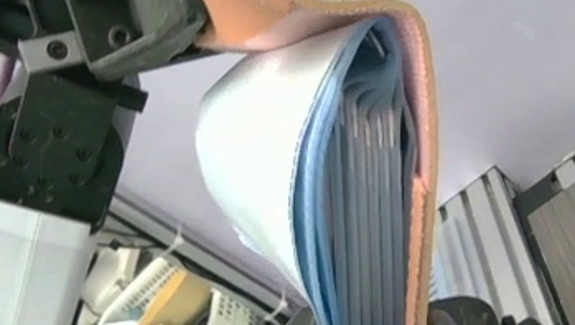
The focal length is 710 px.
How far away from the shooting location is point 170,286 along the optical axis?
1.008 meters

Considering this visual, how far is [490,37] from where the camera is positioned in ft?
2.174

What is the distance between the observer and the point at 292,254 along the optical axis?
0.406 feet

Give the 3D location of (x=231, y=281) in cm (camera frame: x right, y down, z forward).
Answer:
(-6.1, 13.5, 81.2)

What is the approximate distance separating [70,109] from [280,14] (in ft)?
0.626

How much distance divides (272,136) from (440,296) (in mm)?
595

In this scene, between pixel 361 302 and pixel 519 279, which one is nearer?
pixel 361 302

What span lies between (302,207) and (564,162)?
63.5 centimetres

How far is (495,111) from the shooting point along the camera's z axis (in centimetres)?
70.7

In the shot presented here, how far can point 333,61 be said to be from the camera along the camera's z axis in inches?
4.93

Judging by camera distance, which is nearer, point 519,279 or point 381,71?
point 381,71

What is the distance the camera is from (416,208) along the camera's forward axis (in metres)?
0.122

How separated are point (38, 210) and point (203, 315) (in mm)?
630

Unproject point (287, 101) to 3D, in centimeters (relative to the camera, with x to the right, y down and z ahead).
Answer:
(0.1, -1.1, 13.0)

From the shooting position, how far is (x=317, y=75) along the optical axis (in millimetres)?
126

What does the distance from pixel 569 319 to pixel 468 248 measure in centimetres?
16.4

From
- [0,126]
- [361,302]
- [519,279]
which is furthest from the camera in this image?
[519,279]

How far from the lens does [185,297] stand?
95.1 cm

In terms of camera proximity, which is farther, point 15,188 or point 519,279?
point 519,279

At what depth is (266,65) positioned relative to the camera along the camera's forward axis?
147mm

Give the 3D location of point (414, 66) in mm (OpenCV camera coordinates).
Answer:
(22, -16, 124)

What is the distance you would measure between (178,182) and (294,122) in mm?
655

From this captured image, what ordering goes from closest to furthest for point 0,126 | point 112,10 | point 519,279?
point 112,10
point 0,126
point 519,279
